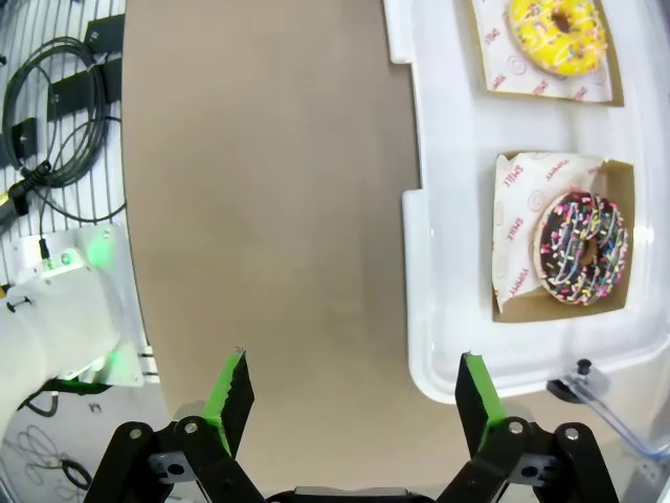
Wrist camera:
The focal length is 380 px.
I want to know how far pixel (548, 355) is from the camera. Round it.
Depth: 31 cm.
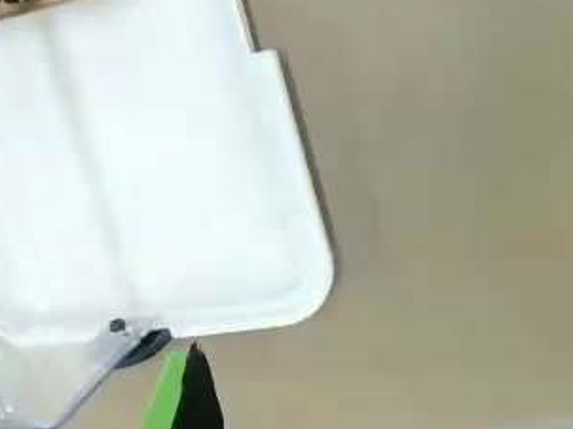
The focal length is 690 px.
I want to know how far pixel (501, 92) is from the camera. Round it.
Depth: 40 cm.
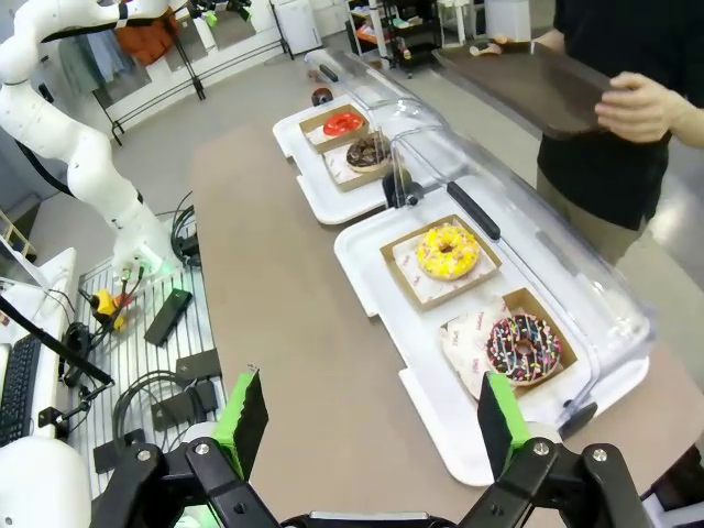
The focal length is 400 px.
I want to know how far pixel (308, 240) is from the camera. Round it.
Depth: 72 cm.
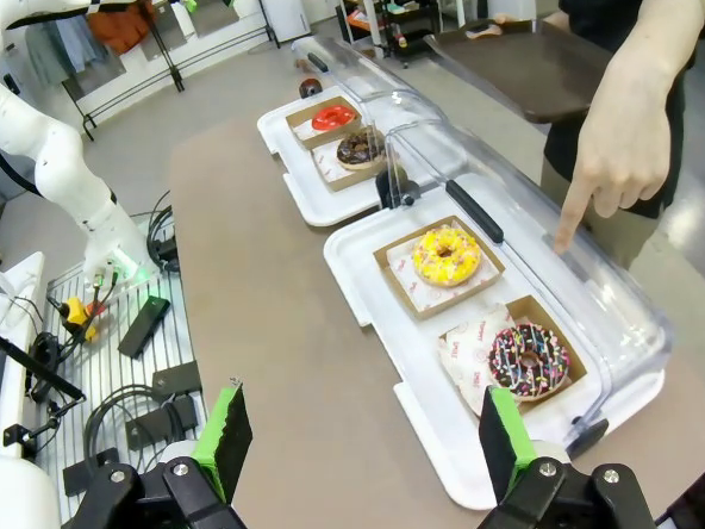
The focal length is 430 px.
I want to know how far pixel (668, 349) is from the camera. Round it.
Depth: 32 cm.
